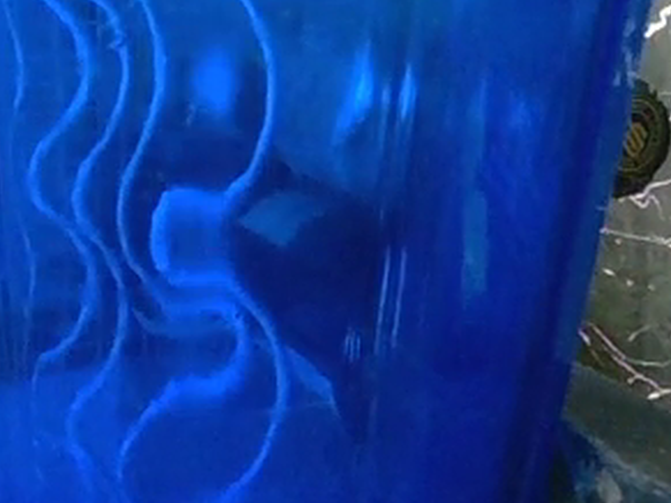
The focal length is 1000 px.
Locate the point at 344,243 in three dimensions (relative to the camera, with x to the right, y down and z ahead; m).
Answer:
(0.000, -0.001, 0.074)

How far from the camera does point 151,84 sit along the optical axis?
67 millimetres

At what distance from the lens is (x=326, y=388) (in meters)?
0.081

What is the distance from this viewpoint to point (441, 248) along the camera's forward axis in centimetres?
7.5

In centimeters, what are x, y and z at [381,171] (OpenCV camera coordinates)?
(0.3, -0.6, 7.2)

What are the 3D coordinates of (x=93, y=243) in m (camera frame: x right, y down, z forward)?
(-0.018, -0.001, 0.072)

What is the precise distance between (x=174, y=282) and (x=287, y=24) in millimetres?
21

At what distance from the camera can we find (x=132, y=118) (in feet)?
0.222

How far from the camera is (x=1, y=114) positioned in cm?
6.6

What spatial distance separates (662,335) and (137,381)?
24.4cm

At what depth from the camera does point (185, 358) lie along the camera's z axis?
0.258 ft

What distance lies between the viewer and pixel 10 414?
7.9cm

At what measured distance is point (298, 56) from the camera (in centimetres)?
6.7

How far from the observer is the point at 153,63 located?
0.066 metres
